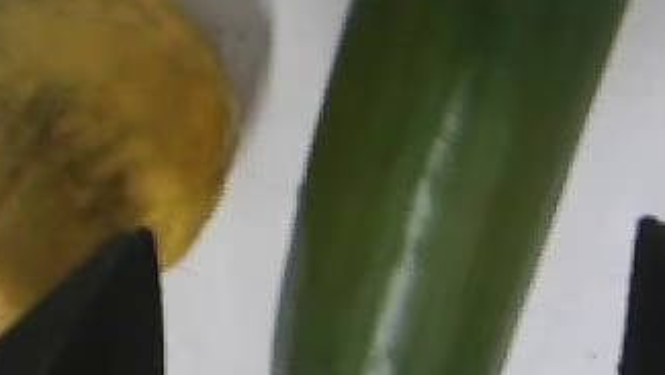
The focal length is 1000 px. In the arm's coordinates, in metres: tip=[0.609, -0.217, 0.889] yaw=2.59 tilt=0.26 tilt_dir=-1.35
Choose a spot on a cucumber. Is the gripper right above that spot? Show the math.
Cucumber: at (479, 93)
Going straight down, the gripper lands at: (444, 147)
Gap right in the picture ≈ 0.006 m
Gap up in the picture ≈ 0.009 m
Picture right, in the arm's axes = (cos(yaw), sin(yaw)) = (cos(2.59), sin(2.59)) = (-0.852, 0.524)
Picture up, in the arm's axes = (-sin(yaw), cos(yaw)) = (-0.524, -0.852)
Move = gap right × picture right + gap up × picture up = 0.006 × (-0.852, 0.524) + 0.009 × (-0.524, -0.852) = (-0.010, -0.005) m
New position = tip + move = (0.609, -0.217) + (-0.010, -0.005) = (0.599, -0.222) m
Length of the move = √((-0.010)² + (-0.005)²) = 0.011 m
Lined up (within 0.02 m)? 0.011 < 0.02, so yes
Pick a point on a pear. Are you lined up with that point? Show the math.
Pear: at (31, 144)
Going straight down, the gripper lands at: (444, 147)
Gap right in the picture ≈ -0.064 m
Gap up in the picture ≈ 0.004 m
Picture right, in the arm's axes = (cos(yaw), sin(yaw)) = (cos(2.59), sin(2.59)) = (-0.852, 0.524)
Picture up, in the arm's axes = (-sin(yaw), cos(yaw)) = (-0.524, -0.852)
Move = gap right × picture right + gap up × picture up = -0.064 × (-0.852, 0.524) + 0.004 × (-0.524, -0.852) = (0.052, -0.037) m
New position = tip + move = (0.609, -0.217) + (0.052, -0.037) = (0.661, -0.254) m
Length of the move = √(0.052² + (-0.037)²) = 0.064 m
Lined up (within 0.02 m)? 0.064 ≥ 0.02, so no
